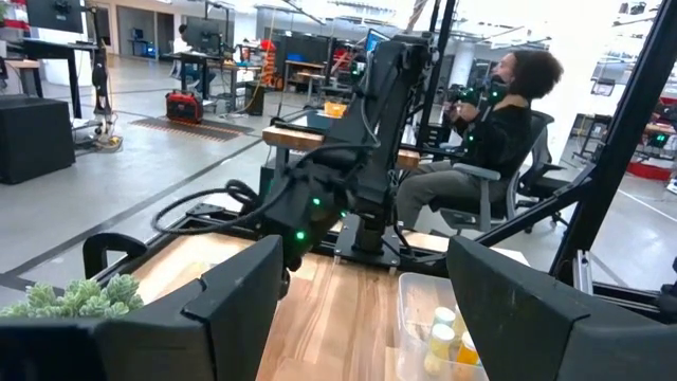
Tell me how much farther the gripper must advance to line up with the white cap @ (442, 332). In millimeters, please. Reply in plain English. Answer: The white cap @ (442, 332) lies ahead of the gripper tips, along the gripper axis, by 240 millimeters.
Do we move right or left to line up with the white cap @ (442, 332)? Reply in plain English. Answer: To bring the tool in line with the white cap @ (442, 332), nudge it right.
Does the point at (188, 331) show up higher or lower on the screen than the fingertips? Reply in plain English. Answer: In the image, the point at (188, 331) appears lower than the fingertips.
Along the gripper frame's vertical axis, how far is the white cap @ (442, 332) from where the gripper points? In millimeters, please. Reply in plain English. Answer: The up/down move of the end effector in its own frame that lines it up with the white cap @ (442, 332) is 249 millimeters down.
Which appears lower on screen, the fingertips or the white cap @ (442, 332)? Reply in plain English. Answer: In the photo, the white cap @ (442, 332) appears lower than the fingertips.
